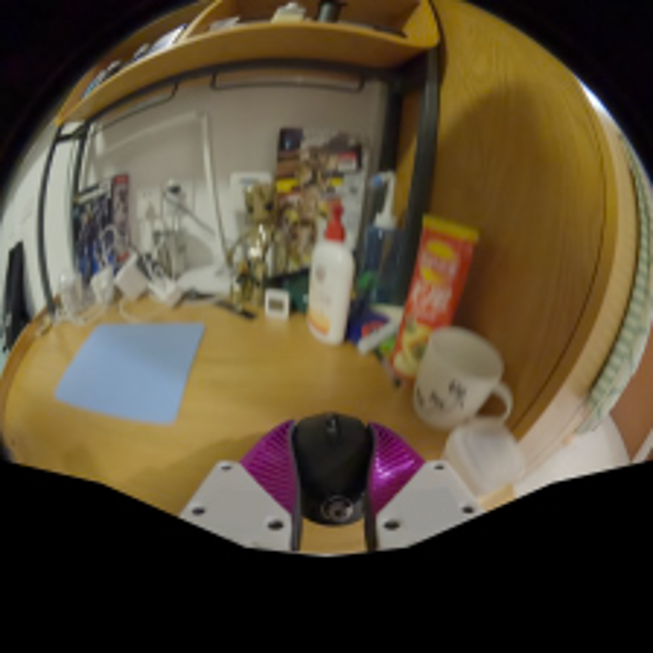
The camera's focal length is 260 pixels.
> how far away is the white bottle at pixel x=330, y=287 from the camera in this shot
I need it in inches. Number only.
13.7
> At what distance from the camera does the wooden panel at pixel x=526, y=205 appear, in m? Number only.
0.188
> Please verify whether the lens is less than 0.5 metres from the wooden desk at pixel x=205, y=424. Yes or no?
yes
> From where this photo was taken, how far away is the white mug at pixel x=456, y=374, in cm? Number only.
22.1
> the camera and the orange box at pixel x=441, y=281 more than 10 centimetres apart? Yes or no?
yes
